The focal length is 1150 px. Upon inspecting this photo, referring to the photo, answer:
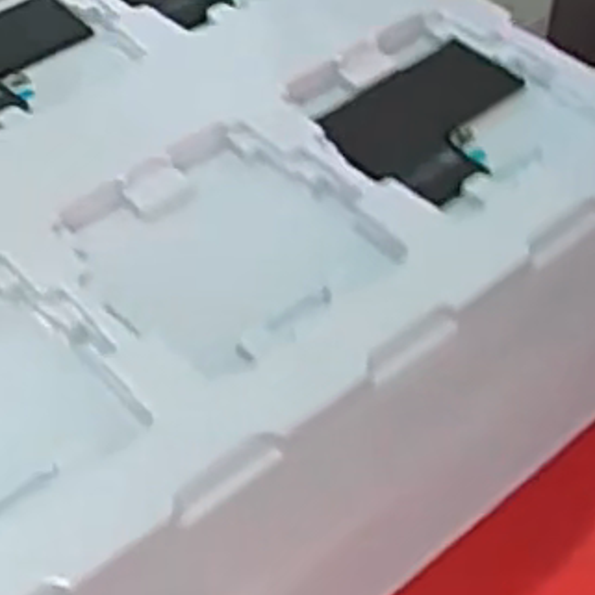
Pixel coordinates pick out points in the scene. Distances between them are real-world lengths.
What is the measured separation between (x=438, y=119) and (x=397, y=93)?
2.1 centimetres

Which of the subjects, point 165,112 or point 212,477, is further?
point 165,112

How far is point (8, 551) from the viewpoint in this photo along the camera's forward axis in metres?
0.293

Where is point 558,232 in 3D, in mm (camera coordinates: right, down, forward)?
(82, -21, 365)

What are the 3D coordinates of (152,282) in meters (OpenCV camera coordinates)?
(-0.046, -0.005, 0.361)

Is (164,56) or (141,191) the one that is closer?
(141,191)

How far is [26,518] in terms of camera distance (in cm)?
30.4

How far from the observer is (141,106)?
1.346 ft

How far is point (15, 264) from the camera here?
0.358 metres

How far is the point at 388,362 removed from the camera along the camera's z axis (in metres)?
0.334

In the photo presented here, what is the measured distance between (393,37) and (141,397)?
0.189m

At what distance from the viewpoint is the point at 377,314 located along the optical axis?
1.129ft

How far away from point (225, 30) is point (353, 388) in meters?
0.182

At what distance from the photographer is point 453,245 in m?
0.361

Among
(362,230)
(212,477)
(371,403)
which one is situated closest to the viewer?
(212,477)

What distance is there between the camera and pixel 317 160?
0.391 meters

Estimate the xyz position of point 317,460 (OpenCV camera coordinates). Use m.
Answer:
(0.006, 0.046, 0.331)

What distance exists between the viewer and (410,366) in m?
0.341

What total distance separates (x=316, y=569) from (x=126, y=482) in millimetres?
92

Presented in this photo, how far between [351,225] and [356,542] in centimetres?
10.4

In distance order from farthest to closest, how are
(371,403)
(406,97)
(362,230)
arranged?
(406,97) → (362,230) → (371,403)

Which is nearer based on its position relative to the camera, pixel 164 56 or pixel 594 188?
pixel 594 188

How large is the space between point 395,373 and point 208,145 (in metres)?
0.115
